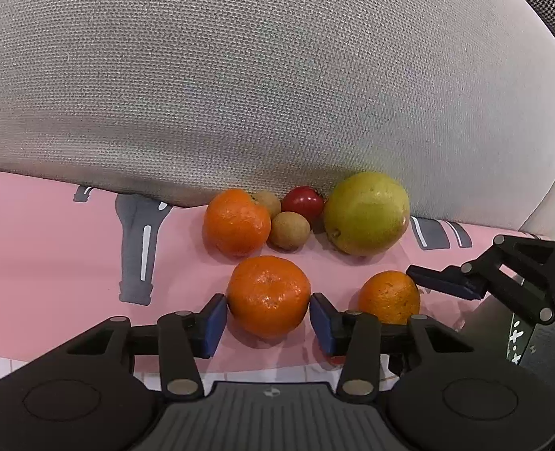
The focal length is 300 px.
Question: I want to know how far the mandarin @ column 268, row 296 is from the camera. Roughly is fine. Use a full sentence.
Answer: The estimated depth of the mandarin @ column 268, row 296 from the camera is 134 millimeters.

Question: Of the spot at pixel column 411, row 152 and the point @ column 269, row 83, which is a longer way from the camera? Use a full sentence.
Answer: Comparing how far the spot at pixel column 411, row 152 and the point @ column 269, row 83 are from the camera, the farther is the spot at pixel column 411, row 152.

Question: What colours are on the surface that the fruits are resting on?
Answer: Mostly pink, with grey and white

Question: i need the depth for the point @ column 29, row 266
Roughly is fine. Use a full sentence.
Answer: The point @ column 29, row 266 appears at a camera distance of 131 millimeters.

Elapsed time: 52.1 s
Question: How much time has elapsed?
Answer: The elapsed time is 52.1 s.

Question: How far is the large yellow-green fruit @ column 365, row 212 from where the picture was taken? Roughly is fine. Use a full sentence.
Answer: The large yellow-green fruit @ column 365, row 212 is at a depth of 199 millimeters.

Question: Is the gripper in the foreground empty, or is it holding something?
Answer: Holding something

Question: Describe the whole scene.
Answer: A black gripper holds a round orange fruit above a pink surface with dark grey markings. More round fruits lie around it, including orange ones, small brownish and dark red ones, and a larger yellow-green one. A grey woven fabric surface rises behind them.

